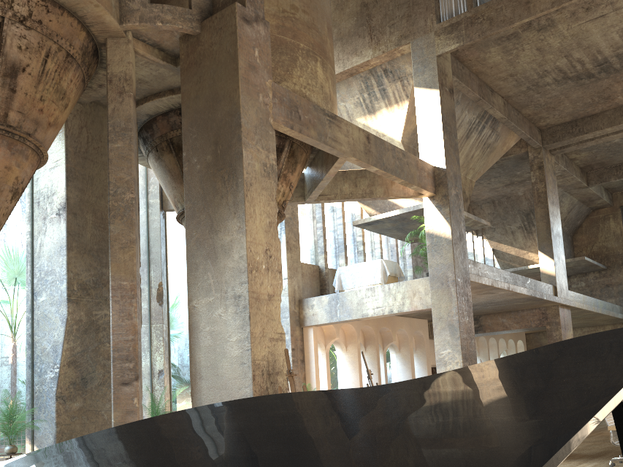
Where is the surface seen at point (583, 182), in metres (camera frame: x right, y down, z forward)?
(10.06, -1.85, 24.09)

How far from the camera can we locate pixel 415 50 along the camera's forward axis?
15.0 m

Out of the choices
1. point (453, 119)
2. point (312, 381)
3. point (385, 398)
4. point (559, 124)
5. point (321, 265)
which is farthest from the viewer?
point (559, 124)

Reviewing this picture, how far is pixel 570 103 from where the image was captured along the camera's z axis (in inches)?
737

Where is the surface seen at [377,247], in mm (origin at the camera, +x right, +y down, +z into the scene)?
(2040, 453, 20000)

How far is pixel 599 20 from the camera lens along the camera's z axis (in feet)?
48.4

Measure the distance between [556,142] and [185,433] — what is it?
20739 mm

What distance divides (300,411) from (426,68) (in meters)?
14.5

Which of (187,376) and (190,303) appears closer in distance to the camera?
(190,303)

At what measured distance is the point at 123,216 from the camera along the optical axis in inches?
324

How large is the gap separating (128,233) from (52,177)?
2875mm

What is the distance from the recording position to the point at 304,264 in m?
17.1

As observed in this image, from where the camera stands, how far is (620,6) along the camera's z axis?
1428cm

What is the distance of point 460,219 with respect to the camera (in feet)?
46.3

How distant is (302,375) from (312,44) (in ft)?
26.7

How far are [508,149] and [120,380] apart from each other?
52.1ft

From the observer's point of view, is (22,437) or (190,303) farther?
(22,437)

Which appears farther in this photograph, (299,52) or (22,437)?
(22,437)

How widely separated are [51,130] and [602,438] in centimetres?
1521

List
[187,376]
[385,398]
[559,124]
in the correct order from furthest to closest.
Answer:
[187,376] → [559,124] → [385,398]

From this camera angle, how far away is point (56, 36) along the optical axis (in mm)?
8157

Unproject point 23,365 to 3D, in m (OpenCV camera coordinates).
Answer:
(-19.47, 8.87, 42.73)

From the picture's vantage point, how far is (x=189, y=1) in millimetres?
8938
